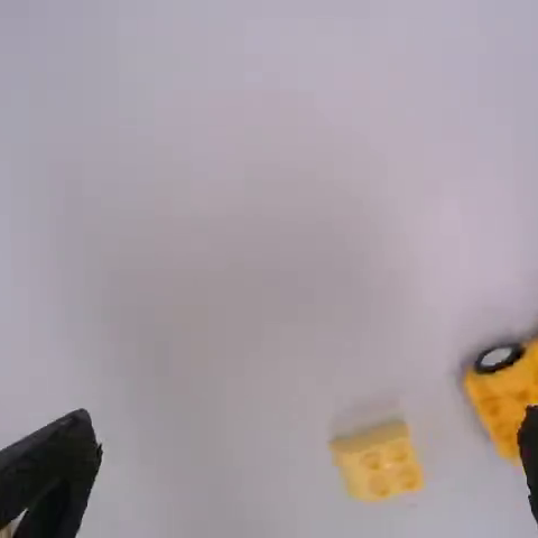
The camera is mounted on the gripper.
To grasp the paler yellow block at 377,460, what opening width is needed (inches)? Format: JSON
=> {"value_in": 1.7}
Compute the depth of the paler yellow block at 377,460 in camera coordinates. (Unit: inches) Format: JSON
=> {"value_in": 9.5}
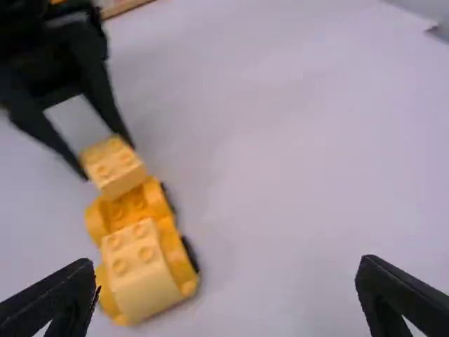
To grasp the block at 113,165, what opening width is needed (inches)? Format: JSON
=> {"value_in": 1.3}
Compute the depth of the black wheel at 191,253 in camera coordinates. (Unit: inches) Format: JSON
=> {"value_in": 7.2}
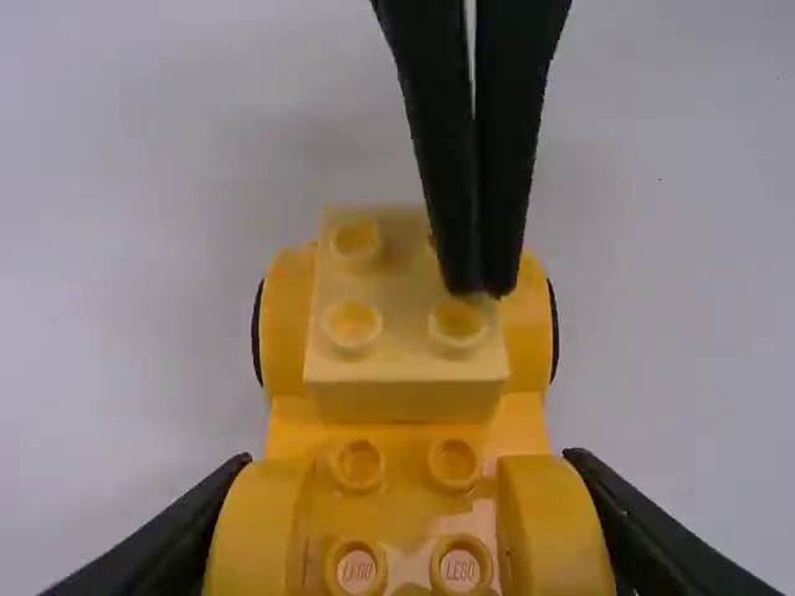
Compute the depth of the block at 393,340 in camera coordinates. (Unit: inches) Format: JSON
=> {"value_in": 3.0}
